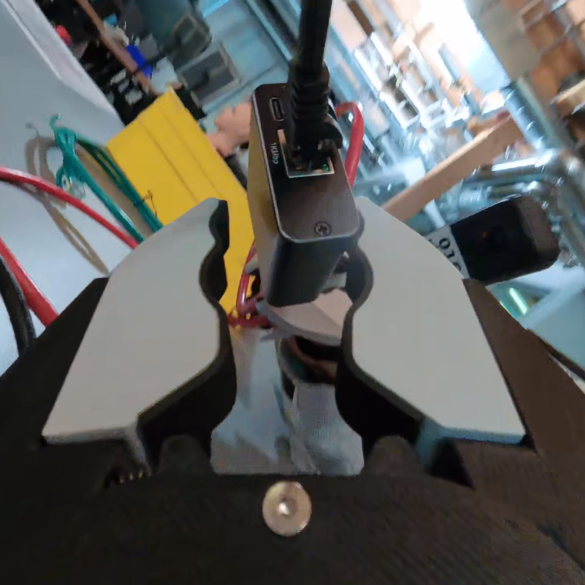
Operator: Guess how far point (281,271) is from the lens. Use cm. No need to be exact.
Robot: I'd estimate 12 cm.
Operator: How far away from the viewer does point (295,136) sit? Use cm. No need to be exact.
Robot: I'd say 10 cm.
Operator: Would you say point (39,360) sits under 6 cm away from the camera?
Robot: No
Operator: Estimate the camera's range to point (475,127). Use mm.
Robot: It's 3776 mm away.
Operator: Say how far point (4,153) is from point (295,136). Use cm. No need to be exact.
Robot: Somewhere around 21 cm.
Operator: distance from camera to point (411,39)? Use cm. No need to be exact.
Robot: Point (411,39) sits about 375 cm away.
